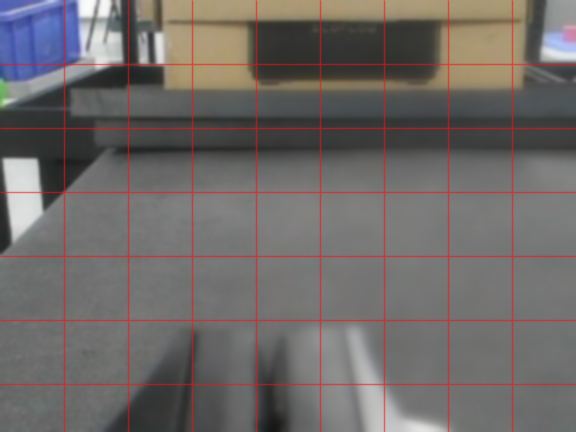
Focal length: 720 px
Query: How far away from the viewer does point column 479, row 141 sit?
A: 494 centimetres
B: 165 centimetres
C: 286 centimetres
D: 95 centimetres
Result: D
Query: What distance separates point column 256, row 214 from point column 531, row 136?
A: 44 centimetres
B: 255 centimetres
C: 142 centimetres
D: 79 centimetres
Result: A
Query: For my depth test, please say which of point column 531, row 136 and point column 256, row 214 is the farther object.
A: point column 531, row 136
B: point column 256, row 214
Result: A
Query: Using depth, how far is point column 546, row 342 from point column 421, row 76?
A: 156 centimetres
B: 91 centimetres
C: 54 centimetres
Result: C
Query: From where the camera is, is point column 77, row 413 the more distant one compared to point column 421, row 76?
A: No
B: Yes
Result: A
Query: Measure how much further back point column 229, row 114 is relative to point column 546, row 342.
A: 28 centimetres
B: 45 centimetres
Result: B
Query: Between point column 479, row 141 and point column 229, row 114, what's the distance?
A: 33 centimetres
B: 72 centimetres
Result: A
